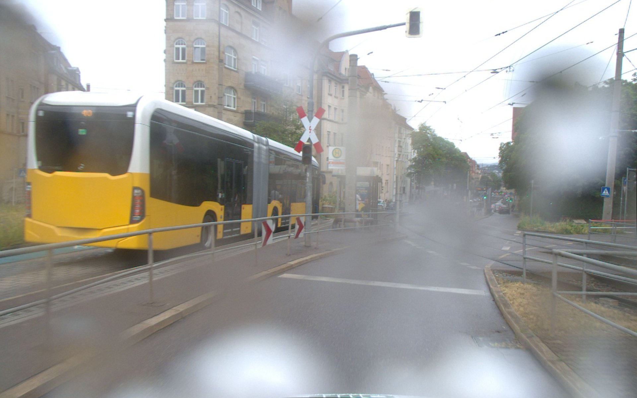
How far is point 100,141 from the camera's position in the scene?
33.5 feet

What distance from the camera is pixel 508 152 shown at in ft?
243

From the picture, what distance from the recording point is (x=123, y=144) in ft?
33.1

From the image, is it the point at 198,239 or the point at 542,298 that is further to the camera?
the point at 198,239

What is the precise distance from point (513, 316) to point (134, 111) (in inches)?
296

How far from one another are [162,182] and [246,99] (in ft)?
133

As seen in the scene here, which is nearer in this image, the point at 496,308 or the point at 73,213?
the point at 496,308

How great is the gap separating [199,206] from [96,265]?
2.57 m

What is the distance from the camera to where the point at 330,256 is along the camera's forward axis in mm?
14208

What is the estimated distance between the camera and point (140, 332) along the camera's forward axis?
5.57 m

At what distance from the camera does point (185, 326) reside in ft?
20.6

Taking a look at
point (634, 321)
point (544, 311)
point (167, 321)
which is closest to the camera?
point (167, 321)

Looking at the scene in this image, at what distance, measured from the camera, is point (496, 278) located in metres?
10.8

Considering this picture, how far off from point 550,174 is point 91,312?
4907cm

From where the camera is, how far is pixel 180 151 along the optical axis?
15528 mm

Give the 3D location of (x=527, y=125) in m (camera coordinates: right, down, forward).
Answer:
(27.11, -8.89, 71.25)

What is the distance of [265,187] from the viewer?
58.4 feet

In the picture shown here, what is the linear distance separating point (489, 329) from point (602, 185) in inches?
1263

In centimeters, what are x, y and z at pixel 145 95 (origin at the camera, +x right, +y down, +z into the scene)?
(-347, -187, 1042)

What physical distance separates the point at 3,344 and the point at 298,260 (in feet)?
25.3

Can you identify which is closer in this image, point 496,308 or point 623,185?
point 496,308

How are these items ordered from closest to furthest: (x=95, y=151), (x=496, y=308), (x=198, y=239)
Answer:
1. (x=496, y=308)
2. (x=95, y=151)
3. (x=198, y=239)

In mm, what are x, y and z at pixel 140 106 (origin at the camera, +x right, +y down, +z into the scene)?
(-3470, -1613, 10152)
